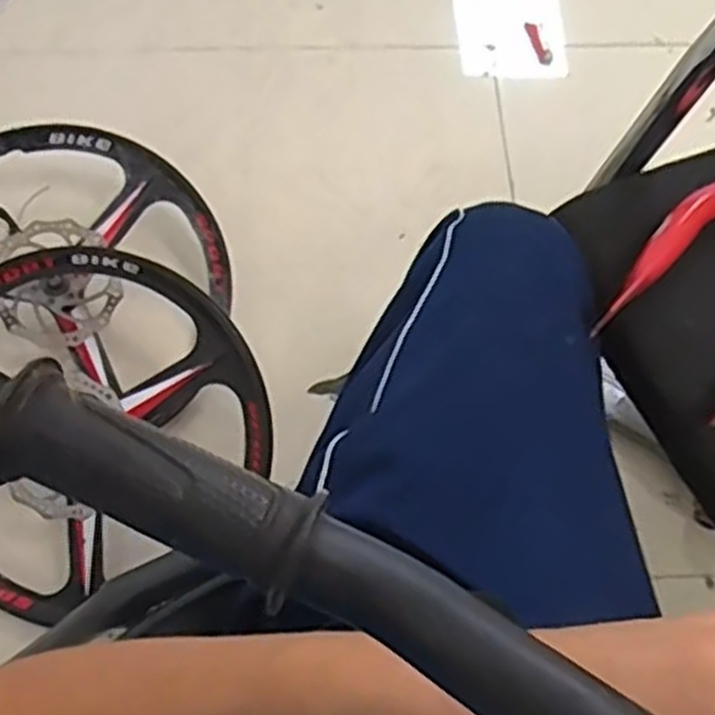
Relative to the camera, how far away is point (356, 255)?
4.034 feet

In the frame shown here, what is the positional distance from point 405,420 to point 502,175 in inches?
32.69

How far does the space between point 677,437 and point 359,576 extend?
45.6 cm

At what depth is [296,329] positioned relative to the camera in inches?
46.02

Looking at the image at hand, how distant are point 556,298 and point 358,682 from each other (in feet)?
1.218

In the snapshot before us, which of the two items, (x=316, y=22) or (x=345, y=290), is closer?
(x=345, y=290)

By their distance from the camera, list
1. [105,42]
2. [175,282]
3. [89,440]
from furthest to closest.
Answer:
[105,42]
[175,282]
[89,440]

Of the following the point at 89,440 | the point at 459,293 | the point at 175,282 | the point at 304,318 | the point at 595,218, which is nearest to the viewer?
the point at 89,440

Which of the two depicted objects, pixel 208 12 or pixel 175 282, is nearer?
pixel 175 282

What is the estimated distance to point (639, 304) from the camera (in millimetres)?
616

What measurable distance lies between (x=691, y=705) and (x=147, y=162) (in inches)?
38.84

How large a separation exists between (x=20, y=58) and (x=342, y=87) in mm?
496

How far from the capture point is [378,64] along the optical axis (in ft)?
4.263

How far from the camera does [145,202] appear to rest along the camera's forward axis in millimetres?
1079

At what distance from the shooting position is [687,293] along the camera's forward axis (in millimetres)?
622

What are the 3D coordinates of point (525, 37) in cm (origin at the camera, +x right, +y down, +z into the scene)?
(25.6, -49.0, 135.6)

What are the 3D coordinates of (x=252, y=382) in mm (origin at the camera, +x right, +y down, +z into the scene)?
(-112, 27, 908)

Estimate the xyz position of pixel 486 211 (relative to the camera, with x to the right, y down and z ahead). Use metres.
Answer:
(0.093, -0.106, 0.638)

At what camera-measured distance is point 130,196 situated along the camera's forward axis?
1070 millimetres

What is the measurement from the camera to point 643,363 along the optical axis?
0.602 m

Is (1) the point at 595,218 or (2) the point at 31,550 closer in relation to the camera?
(1) the point at 595,218

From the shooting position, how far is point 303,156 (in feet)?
4.059

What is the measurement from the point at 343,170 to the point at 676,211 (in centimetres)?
67.6
